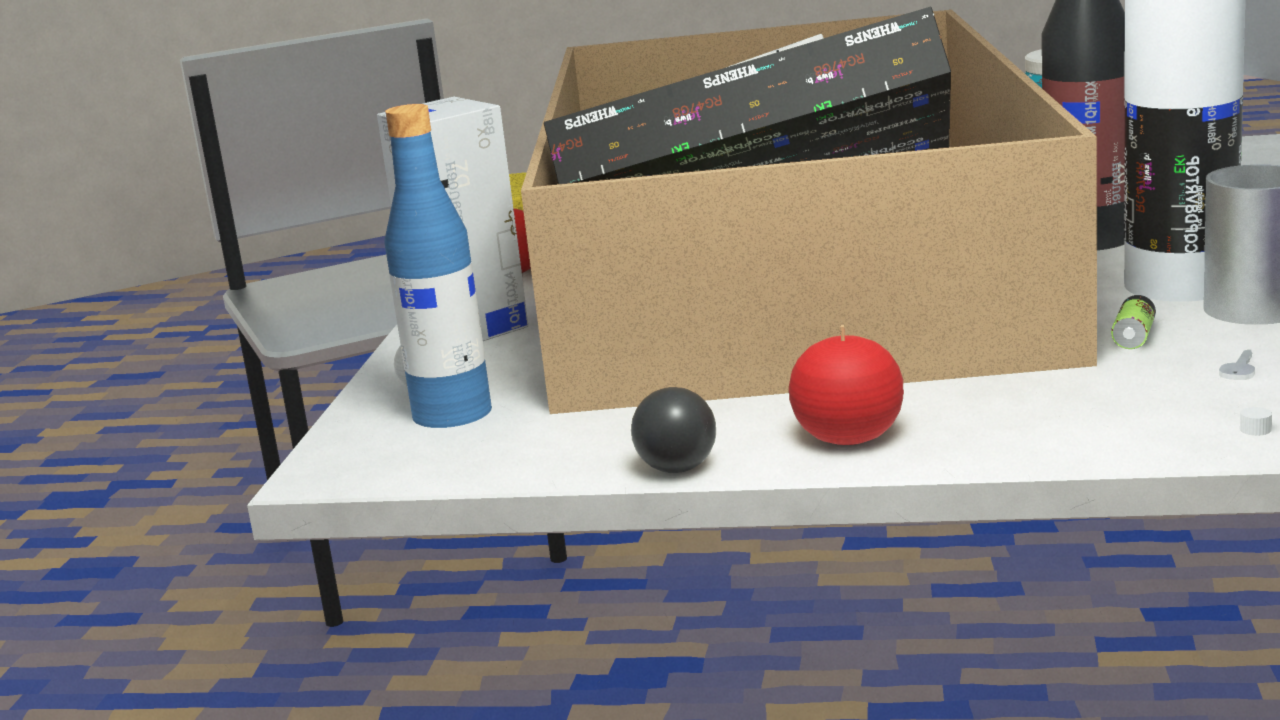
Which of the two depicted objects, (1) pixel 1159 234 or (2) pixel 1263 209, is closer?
(2) pixel 1263 209

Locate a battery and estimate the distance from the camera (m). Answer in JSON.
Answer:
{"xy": [1133, 322], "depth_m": 1.206}

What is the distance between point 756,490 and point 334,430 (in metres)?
0.346

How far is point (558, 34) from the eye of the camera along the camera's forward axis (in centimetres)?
481.1

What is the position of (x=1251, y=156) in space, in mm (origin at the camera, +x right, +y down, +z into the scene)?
(628, -209, 1685)

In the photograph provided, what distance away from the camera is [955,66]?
1.658 metres

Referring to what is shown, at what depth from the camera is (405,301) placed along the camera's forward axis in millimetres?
1176

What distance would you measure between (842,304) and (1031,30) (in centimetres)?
455.9

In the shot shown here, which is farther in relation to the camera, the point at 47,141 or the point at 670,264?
the point at 47,141

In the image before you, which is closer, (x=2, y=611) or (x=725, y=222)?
(x=725, y=222)

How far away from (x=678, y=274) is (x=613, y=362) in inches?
3.22

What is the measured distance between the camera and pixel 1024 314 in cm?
117.7

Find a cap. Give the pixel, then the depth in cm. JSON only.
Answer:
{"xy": [1255, 421], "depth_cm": 104.9}

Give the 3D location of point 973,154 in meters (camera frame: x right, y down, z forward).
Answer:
(0.231, -0.142, 1.137)

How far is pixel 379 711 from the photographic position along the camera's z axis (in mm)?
2328

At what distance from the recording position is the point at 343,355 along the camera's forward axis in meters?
2.450

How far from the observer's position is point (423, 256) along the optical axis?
1.159 meters

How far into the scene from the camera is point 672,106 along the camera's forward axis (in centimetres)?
124.1

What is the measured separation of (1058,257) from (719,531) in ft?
5.386
